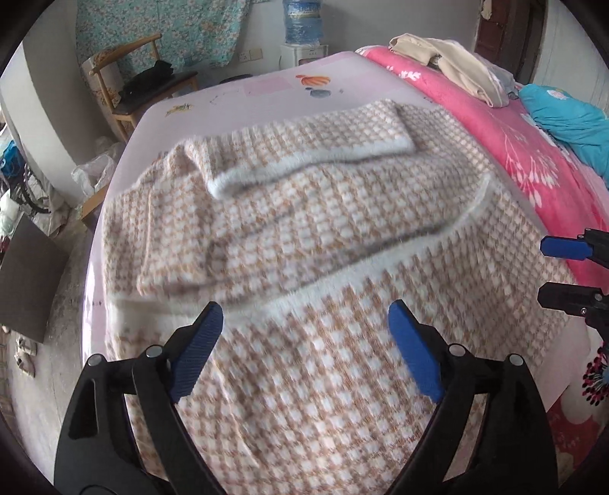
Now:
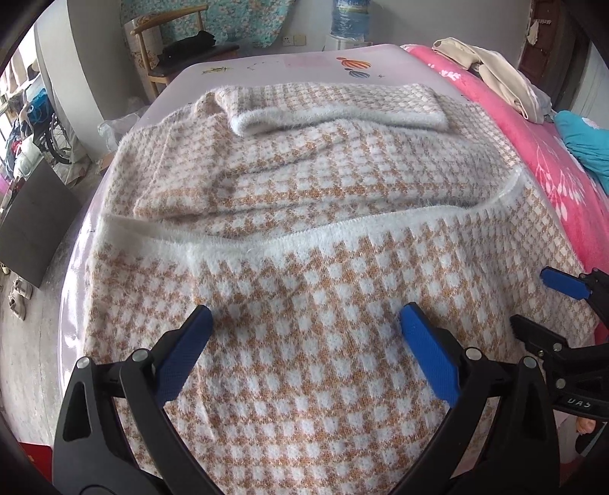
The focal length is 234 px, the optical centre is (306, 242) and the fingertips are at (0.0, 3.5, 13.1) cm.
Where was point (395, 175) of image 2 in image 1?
[368, 223]
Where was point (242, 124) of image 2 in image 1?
[219, 189]
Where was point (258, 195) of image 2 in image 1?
[249, 264]
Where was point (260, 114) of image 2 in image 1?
[234, 176]
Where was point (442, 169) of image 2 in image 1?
[411, 202]
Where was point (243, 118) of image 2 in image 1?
[219, 183]
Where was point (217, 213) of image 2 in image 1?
[216, 281]
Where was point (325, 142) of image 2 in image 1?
[300, 197]
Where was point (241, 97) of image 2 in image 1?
[211, 153]
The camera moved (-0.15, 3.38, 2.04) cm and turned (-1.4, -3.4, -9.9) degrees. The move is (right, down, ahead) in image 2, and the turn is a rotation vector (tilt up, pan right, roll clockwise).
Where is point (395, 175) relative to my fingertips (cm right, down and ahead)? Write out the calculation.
Same point in image 1: (368, 223)
Lens distortion: too large to triangulate
Depth ≈ 14.1 cm
Right of the camera ≈ 5.8 cm
Down from the camera ≈ -4.4 cm
From the fingertips = (right, down, depth) - fingertips = (5.8, -4.4, 14.1) - (0.0, 3.5, 13.1) = (5.8, -7.9, 1.0) cm
Would the fingertips close on that exact spot? no
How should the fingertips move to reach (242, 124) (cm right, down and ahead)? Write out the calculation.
Same point in image 1: (219, 189)
Lens distortion: too large to triangulate
Depth ≈ 16.4 cm
Right of the camera ≈ -5.1 cm
Down from the camera ≈ -9.4 cm
From the fingertips = (right, down, depth) - fingertips = (-5.1, -9.4, 16.4) - (0.0, 3.5, 13.1) = (-5.1, -12.9, 3.3) cm
Would the fingertips close on that exact spot? no
